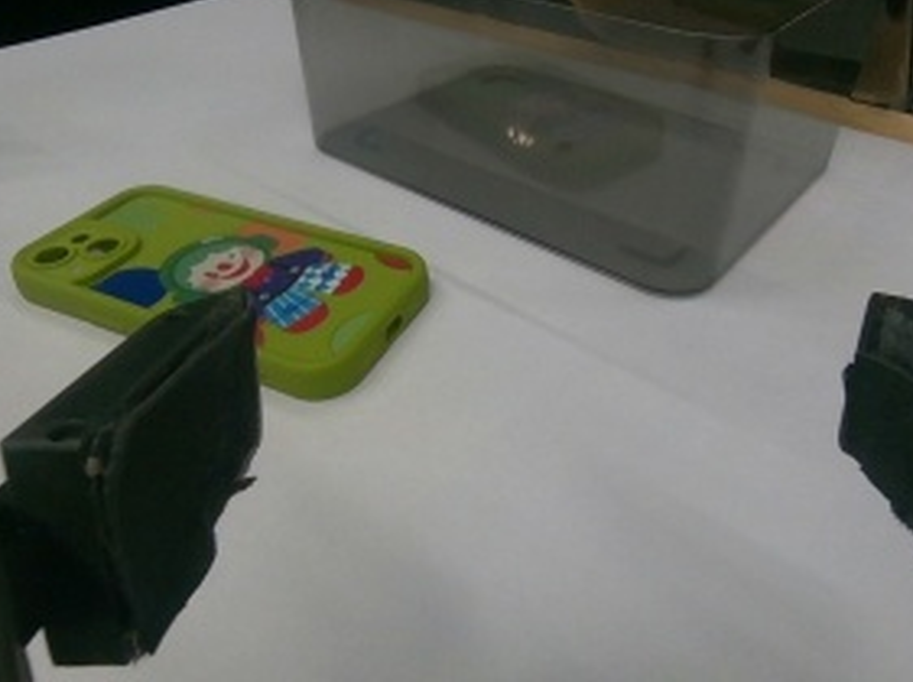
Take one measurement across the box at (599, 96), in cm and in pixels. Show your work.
Physical span ≈ 24.1 cm
Edge pixels: (303, 62), (832, 123)
Span in pixels = √((832 − 303)² + (123 − 62)²) = 533 px
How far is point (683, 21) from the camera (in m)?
0.386
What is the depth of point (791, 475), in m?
0.200
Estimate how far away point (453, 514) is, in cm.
19.2
